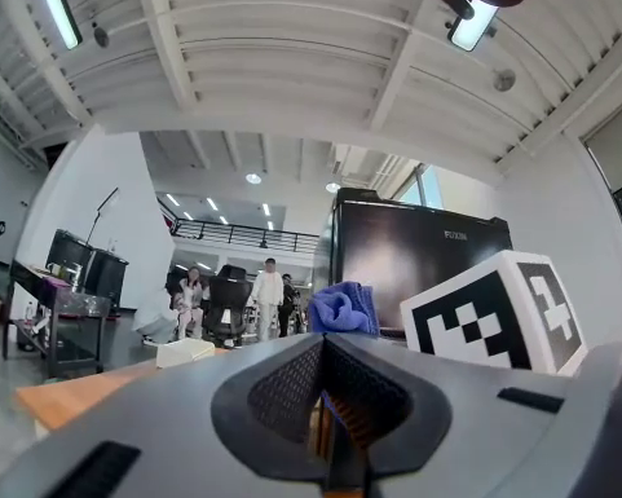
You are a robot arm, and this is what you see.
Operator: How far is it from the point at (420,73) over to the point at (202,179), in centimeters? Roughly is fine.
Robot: About 573 cm
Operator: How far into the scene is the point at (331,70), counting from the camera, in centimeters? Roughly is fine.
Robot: About 133 cm
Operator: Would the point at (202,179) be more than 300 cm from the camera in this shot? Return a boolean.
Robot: True
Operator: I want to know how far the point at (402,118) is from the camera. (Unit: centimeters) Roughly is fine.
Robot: About 170 cm
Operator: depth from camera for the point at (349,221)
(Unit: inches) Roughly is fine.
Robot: About 12 in
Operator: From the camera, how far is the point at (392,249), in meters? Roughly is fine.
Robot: About 0.28 m
